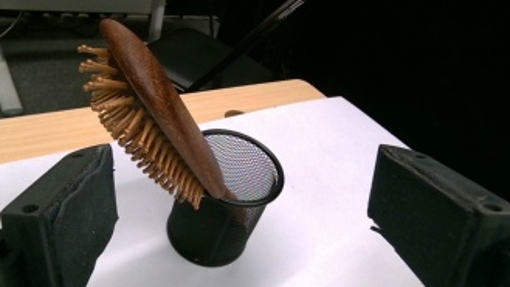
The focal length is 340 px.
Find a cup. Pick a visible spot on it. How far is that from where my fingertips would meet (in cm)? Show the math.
Where the fingertips would meet: pixel (252, 182), depth ~ 11.2 cm
Cup: pixel (223, 210), depth ~ 26.1 cm
Ahead = object depth - fingertip depth = 26.1 - 11.2 = 14.9 cm
Right of the fingertips ~ -0.8 cm
Down from the fingertips ~ 3.1 cm
Distance = sqrt(ahead**2 + right**2 + down**2) = sqrt(14.9**2 + (-0.8)**2 + 3.1**2) = 15.2 cm
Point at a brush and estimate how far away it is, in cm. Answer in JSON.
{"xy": [154, 109], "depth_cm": 15.2}
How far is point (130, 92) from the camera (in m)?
0.163
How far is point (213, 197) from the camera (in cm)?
25.4
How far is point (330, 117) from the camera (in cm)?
59.6
